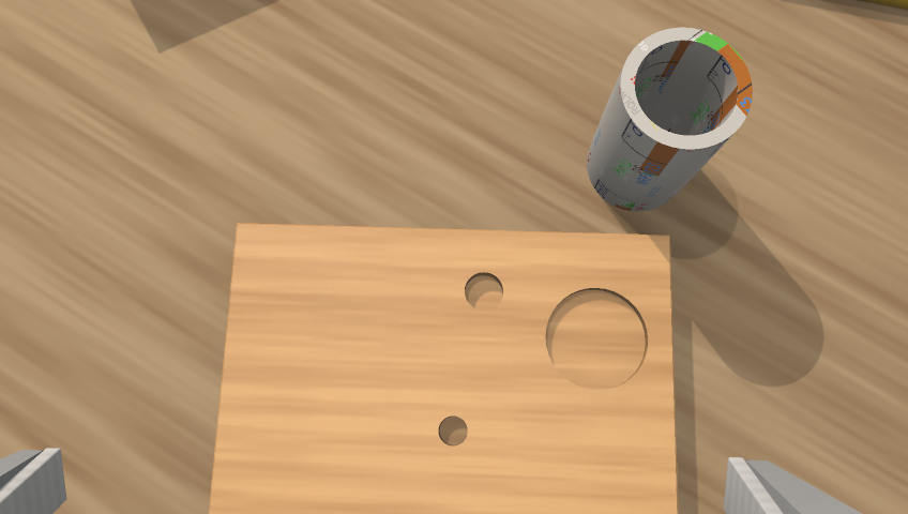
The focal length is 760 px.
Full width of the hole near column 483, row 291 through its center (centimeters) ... 1
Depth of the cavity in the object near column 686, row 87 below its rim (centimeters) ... 5
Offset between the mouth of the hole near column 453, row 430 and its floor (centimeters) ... 1
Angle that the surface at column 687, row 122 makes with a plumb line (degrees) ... 1
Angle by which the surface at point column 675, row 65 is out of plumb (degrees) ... 0
